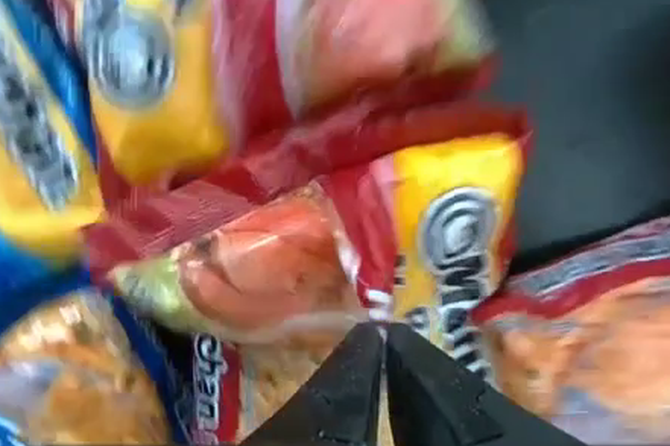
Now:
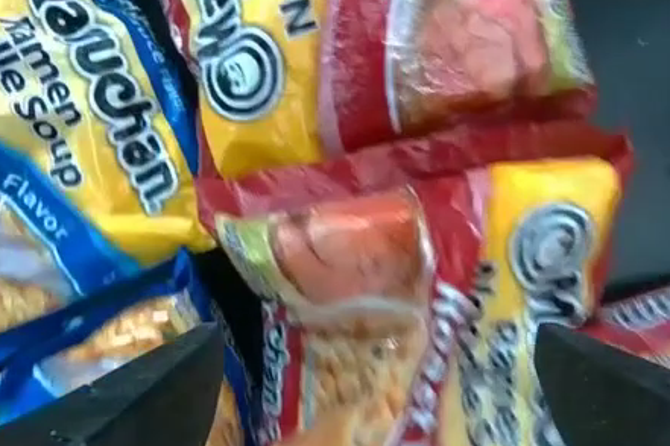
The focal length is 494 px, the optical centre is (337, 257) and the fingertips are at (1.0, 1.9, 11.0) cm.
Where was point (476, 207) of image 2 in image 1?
[385, 197]
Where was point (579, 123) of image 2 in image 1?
[481, 97]
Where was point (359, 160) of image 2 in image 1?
[258, 165]
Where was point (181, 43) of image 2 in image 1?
[64, 28]
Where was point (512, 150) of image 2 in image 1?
[417, 133]
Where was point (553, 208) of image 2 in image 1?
[457, 194]
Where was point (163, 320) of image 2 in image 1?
[75, 319]
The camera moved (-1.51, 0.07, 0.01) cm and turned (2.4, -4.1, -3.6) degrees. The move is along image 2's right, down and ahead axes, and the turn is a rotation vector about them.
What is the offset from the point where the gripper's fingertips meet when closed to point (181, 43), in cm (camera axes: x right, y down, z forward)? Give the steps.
Match in image 1: (64, 28)
Lens distortion: small
Without the rotation = (64, 28) rotated by (-2.4, 4.1, 3.6) degrees = (126, 45)
Shift in x = 126 - 181 = -55 px
Pixels from centre = 126 - 337 = -211 px
Depth = (focal length * move right - pixels from centre * move ahead) / shift = (494 * (-1.51) - (-211) * 0.01) / (-55) = (-745.94 - (-2.11)) / (-55) = -743.83 / (-55) = 13.5 cm
Right of the camera = (x - centre x) * depth / focal length = (181 - 337) * 13.5 / 494 = -4.3 cm
Down from the camera = (y - centre y) * depth / focal length = (43 - 257) * 13.5 / 494 = -5.8 cm
Offset = (right, down, depth) - fingertips = (-4.3, -5.8, 13.5) - (1.0, 1.9, 11.0) = (-5.3, -7.7, 2.5) cm
Between the fingers? no
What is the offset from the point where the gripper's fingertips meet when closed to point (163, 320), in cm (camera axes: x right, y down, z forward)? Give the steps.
Match in image 1: (75, 319)
Lens distortion: small
Without the rotation = (75, 319) rotated by (-2.4, 4.1, 3.6) degrees = (114, 323)
Shift in x = 114 - 163 = -49 px
Pixels from centre = 114 - 337 = -223 px
Depth = (focal length * move right - pixels from centre * move ahead) / shift = (494 * (-1.51) - (-223) * 0.01) / (-49) = (-745.94 - (-2.23)) / (-49) = -743.71 / (-49) = 15.2 cm
Right of the camera = (x - centre x) * depth / focal length = (163 - 337) * 15.2 / 494 = -5.4 cm
Down from the camera = (y - centre y) * depth / focal length = (320 - 257) * 15.2 / 494 = 1.9 cm
Offset = (right, down, depth) - fingertips = (-5.4, 1.9, 15.2) - (1.0, 1.9, 11.0) = (-6.4, 0.0, 4.2) cm
Between the fingers? no
